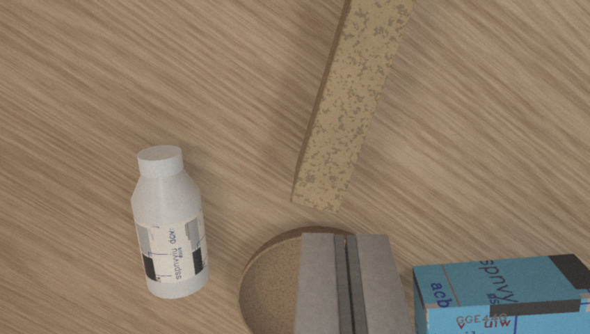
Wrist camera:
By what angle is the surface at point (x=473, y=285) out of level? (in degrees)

approximately 90 deg

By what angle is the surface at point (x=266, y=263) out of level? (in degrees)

approximately 0 deg

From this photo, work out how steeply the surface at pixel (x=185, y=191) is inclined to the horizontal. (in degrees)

approximately 69 deg

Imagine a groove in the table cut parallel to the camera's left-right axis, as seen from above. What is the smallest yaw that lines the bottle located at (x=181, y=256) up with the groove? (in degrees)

approximately 89 deg

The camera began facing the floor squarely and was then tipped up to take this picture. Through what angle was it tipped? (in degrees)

approximately 24 deg

